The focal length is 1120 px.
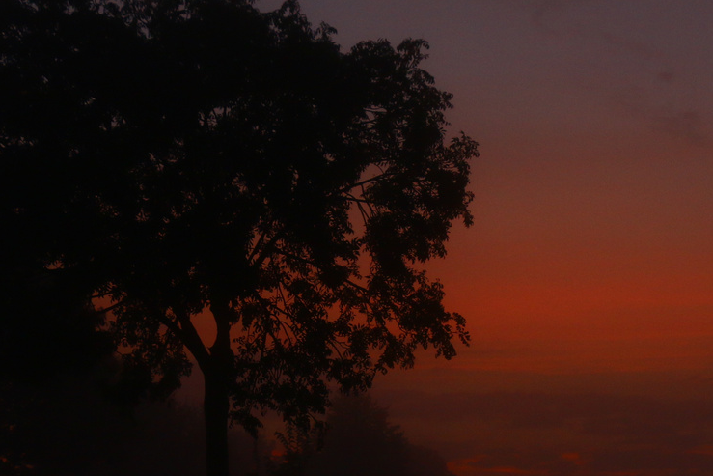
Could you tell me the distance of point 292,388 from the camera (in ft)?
90.6

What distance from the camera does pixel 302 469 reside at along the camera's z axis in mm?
51691

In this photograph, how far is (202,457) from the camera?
68.4 m

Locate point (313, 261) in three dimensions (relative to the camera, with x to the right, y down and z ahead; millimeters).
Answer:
(-1081, 591, 27949)

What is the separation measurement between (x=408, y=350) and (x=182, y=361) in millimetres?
5812

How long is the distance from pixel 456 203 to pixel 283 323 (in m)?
5.40

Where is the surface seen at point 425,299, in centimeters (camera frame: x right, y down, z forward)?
(181, 161, 2890)

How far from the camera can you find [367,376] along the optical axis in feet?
93.1

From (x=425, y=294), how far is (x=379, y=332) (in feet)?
5.16

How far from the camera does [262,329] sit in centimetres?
2785

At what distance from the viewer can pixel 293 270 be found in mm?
28106

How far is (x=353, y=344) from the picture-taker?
28347 millimetres

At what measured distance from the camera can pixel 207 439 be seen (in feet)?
87.1

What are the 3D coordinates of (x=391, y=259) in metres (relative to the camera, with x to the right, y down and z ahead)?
(0.90, 0.56, 28.64)

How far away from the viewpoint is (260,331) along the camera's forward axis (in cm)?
2786
